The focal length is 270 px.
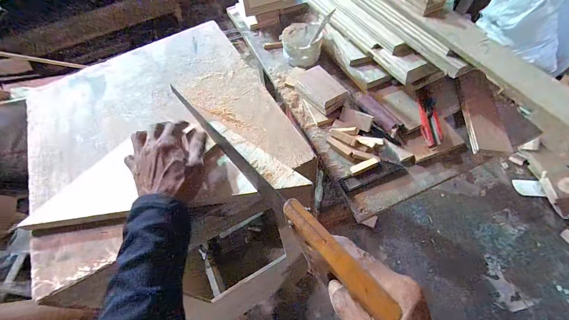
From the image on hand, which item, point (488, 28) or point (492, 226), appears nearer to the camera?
point (492, 226)

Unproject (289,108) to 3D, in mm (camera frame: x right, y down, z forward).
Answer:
(11, -104, 558)

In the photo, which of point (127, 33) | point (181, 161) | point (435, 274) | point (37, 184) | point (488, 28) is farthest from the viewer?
point (127, 33)

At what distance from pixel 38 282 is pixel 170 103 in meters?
0.311

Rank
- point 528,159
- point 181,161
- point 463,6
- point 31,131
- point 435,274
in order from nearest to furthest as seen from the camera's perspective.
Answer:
point 181,161, point 31,131, point 435,274, point 528,159, point 463,6

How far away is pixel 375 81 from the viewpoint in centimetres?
54.1

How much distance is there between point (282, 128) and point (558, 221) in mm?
1585

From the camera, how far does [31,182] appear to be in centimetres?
42.1

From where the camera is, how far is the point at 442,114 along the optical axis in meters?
0.527

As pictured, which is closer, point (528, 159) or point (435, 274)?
point (435, 274)

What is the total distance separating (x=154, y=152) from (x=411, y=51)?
451mm

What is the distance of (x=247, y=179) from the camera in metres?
0.371

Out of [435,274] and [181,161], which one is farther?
[435,274]

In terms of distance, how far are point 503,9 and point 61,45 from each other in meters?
2.999

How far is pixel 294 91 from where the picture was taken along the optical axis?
579 mm

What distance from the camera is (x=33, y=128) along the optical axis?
47.7 centimetres

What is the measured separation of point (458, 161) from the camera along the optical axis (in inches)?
19.09

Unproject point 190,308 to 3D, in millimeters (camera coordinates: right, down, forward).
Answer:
(-378, 597, 1102)

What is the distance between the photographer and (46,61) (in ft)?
6.428

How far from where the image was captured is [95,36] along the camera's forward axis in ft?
7.266

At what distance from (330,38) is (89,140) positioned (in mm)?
514

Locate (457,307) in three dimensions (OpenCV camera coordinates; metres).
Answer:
(0.725, 0.621, 1.150)

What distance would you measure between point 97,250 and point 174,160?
6.37 inches
